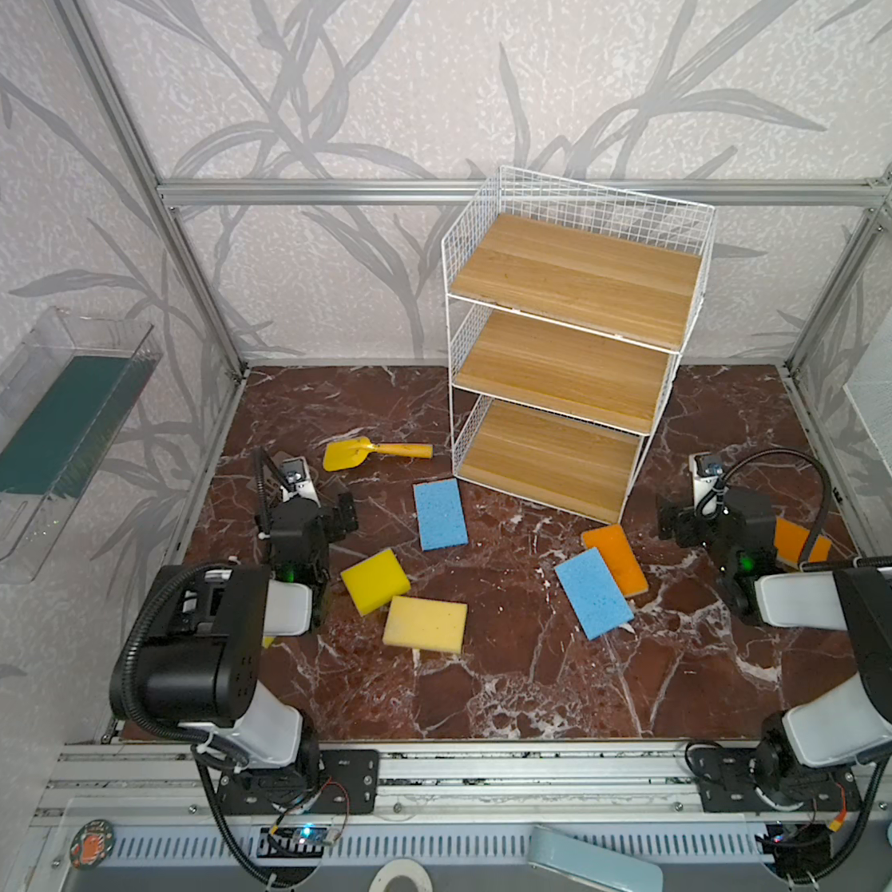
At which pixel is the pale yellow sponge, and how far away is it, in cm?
(417, 623), 87.6 cm
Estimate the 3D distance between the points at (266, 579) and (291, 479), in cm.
28.9
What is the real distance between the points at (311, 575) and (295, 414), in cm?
49.1
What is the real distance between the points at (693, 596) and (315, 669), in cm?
58.9
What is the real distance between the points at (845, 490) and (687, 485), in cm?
31.5
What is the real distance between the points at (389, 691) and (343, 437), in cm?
47.4
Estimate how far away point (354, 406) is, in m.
1.168
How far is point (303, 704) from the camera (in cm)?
82.0
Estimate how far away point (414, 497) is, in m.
1.016
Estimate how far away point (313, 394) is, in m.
1.194
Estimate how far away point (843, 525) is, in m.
1.005
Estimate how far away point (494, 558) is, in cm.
95.9
